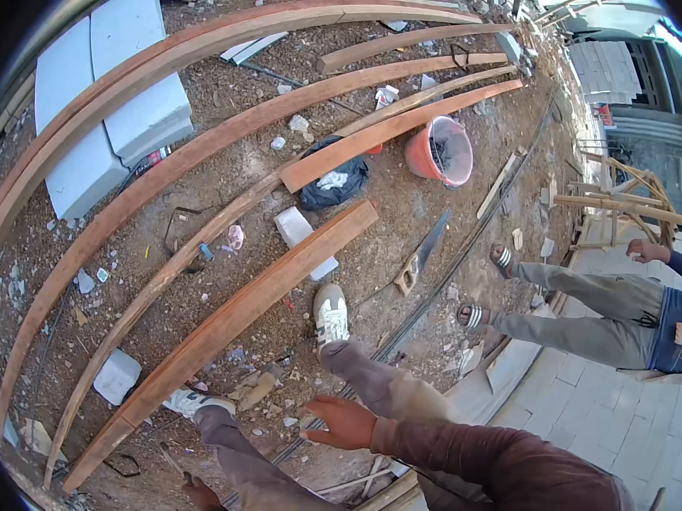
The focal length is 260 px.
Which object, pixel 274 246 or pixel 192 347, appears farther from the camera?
pixel 274 246

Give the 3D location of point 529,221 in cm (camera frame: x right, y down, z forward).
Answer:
(130.2, -26.4, 147.3)

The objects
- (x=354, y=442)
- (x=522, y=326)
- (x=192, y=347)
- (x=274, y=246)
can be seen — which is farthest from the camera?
(x=522, y=326)

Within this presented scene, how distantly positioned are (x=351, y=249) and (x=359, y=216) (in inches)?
8.18

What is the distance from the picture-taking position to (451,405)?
47.79 inches

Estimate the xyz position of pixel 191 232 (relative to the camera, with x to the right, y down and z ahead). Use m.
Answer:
(-0.389, -0.066, 0.602)

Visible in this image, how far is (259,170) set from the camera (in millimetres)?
655

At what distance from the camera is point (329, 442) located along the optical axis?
0.332 metres

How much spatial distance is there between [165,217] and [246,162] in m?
0.260

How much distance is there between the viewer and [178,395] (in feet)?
1.960

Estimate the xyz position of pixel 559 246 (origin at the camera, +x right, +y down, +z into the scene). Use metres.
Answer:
(2.093, -0.133, 1.887)

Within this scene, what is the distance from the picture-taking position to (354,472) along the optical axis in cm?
107.6

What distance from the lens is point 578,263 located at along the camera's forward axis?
6.615 ft

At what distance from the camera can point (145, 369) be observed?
1.903ft

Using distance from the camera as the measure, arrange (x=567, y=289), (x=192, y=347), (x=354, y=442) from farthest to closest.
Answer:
(x=567, y=289) → (x=192, y=347) → (x=354, y=442)

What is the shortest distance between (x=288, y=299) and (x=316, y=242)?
0.243 meters

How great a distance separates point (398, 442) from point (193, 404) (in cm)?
62.7

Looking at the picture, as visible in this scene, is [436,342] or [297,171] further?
[436,342]

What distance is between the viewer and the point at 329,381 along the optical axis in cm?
88.7

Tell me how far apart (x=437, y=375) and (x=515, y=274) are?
28.04 inches

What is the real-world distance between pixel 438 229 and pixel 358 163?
0.480 meters

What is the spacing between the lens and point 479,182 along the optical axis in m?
1.127

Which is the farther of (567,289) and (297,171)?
(567,289)
